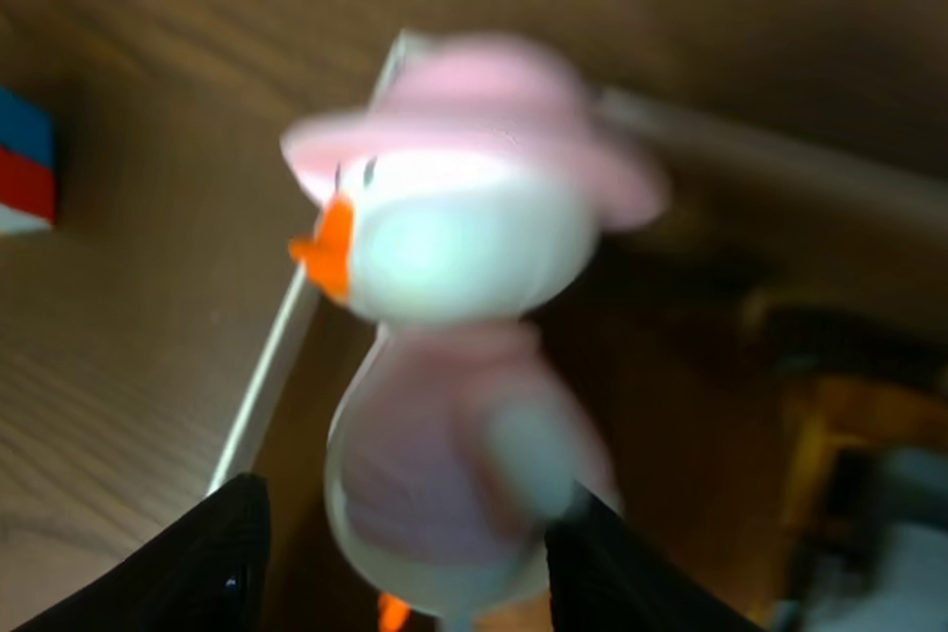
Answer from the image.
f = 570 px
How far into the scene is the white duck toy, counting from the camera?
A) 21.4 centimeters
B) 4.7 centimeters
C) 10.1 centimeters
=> C) 10.1 centimeters
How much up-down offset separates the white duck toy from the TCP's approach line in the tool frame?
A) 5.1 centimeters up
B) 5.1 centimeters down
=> A) 5.1 centimeters up
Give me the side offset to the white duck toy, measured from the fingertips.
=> 1.3 centimeters right.
